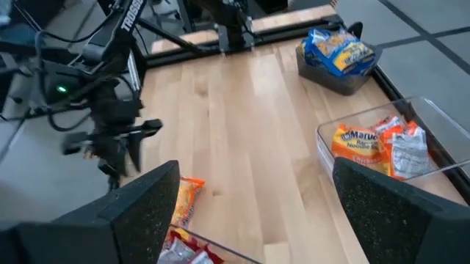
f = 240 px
### gripper pushed 9 in where it points... still short of the packet located at (355,145)?
A: No B: Yes
B

### Is the packet located at (355,145) leftwards compared to the claw?
A: No B: Yes
A

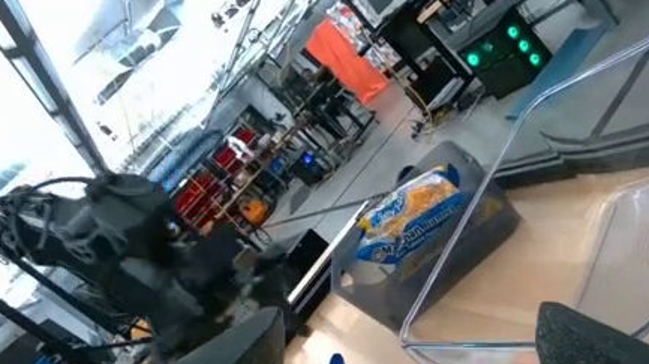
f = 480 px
### gripper pushed 7 in where it points... still short of the blue-and-yellow noodle packet located at (402,222)?
A: Yes B: No
A

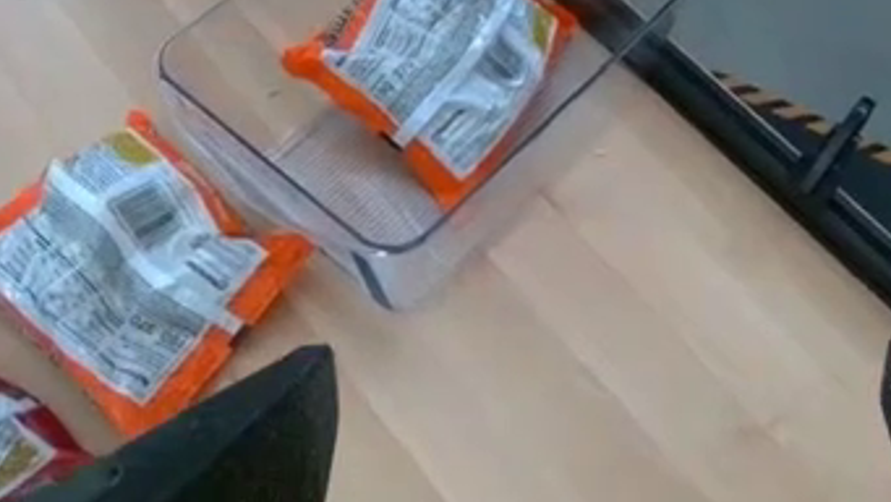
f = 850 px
### gripper pushed 8 in where it points... still short of the packet located at (432,58)?
A: Yes B: No
A

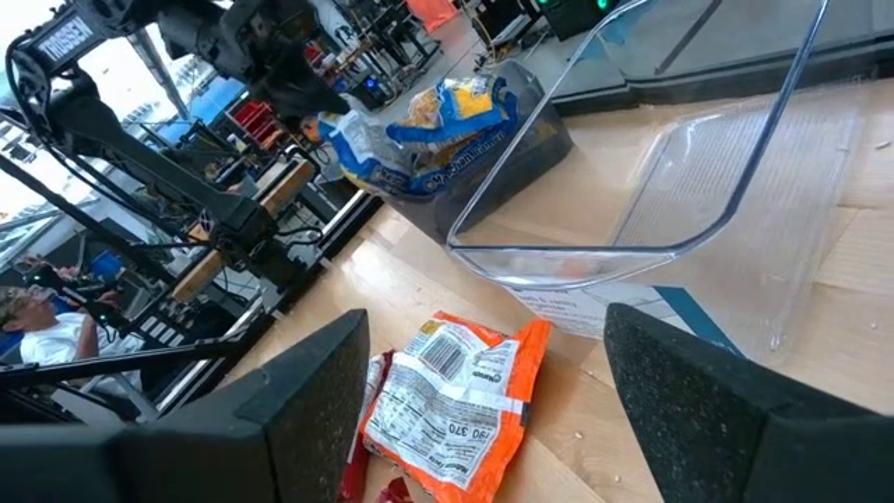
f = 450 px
### gripper pushed 10 in where it points... still short of the packet located at (444,419)?
A: No B: Yes
A

